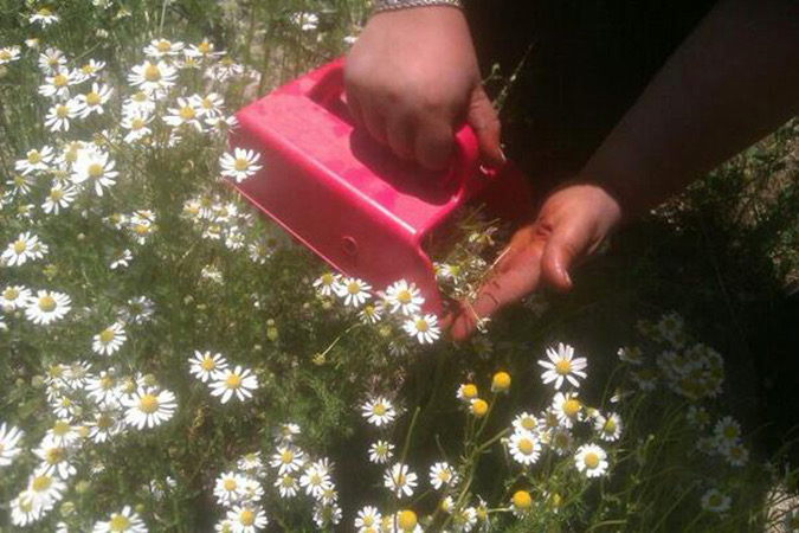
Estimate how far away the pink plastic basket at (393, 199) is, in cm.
43.1
